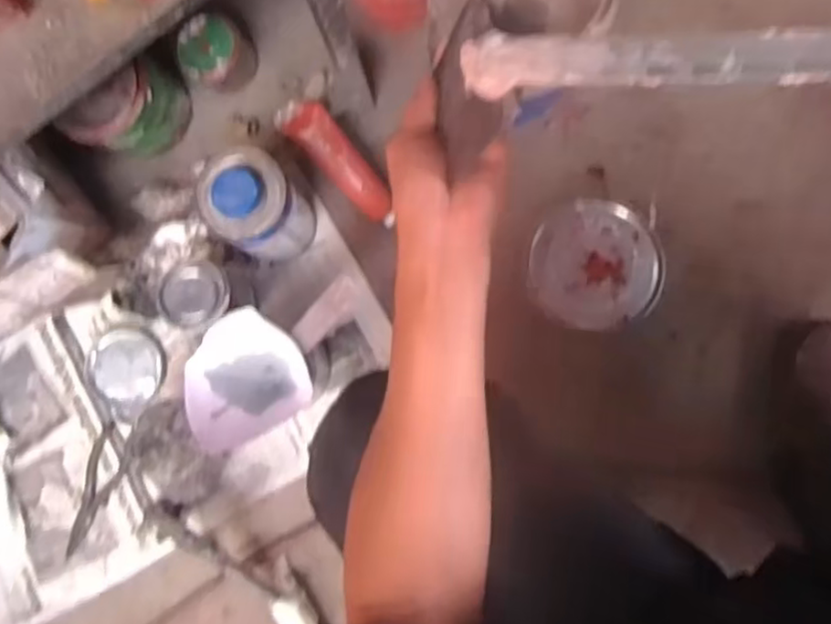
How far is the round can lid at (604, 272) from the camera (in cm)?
78.2
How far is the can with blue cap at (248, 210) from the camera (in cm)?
72.2
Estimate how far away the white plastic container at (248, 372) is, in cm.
67.8
